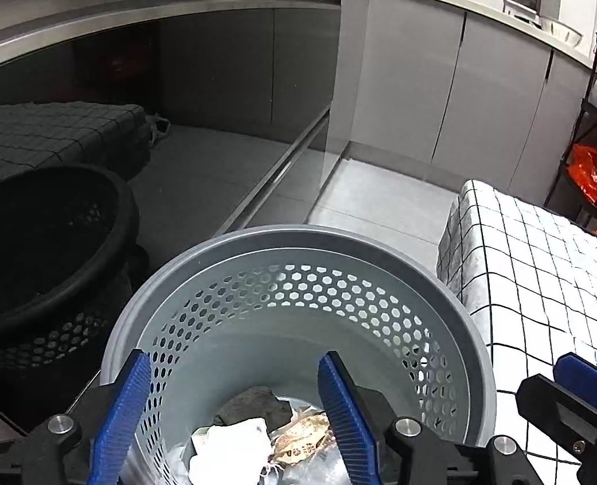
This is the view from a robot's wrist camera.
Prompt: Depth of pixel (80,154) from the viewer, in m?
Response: Maybe 0.176 m.

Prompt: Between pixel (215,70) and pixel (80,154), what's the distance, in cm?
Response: About 17.1 cm apart.

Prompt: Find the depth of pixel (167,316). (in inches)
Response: Estimated at 9.9 in.

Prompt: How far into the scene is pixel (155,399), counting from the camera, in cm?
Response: I'd say 24.0 cm.

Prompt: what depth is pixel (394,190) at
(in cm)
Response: 132.4 cm, roughly.

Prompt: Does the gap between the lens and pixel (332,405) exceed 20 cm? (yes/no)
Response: No.

